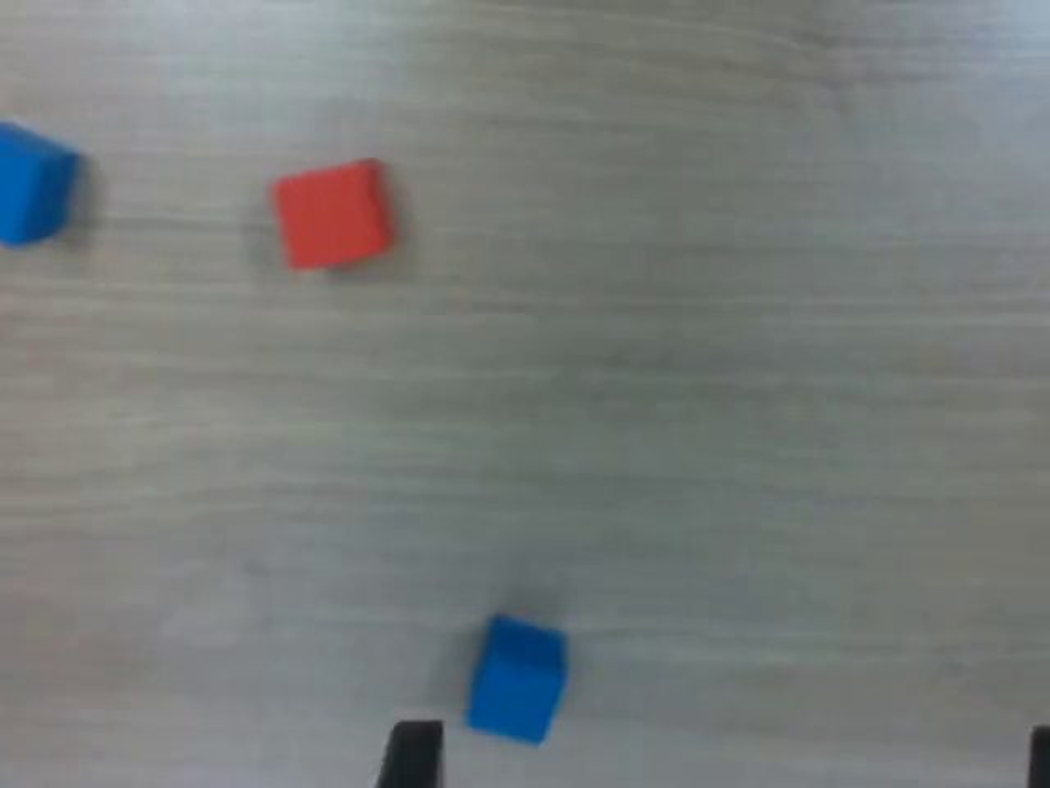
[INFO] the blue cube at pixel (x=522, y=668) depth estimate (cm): 30.2
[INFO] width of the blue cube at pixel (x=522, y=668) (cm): 2.6
